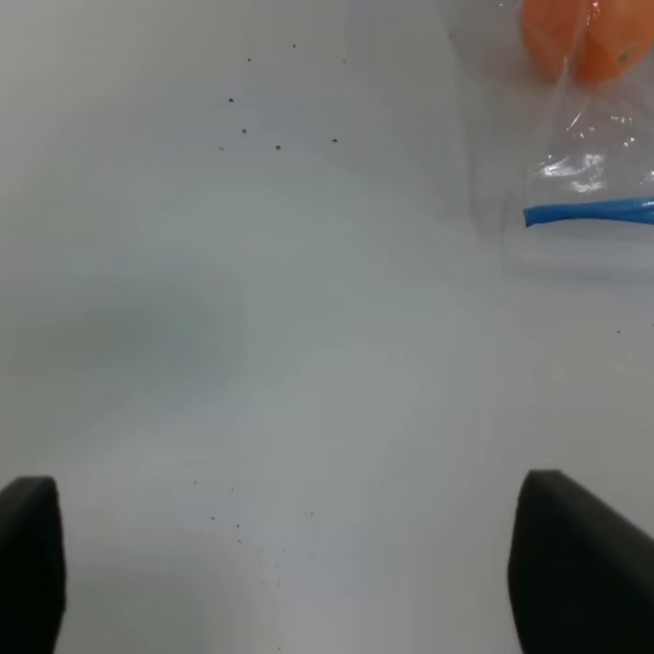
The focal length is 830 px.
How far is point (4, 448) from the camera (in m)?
0.389
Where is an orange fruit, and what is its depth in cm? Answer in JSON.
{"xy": [600, 34], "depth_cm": 53.2}
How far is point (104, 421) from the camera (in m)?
0.396
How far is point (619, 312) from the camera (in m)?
0.426
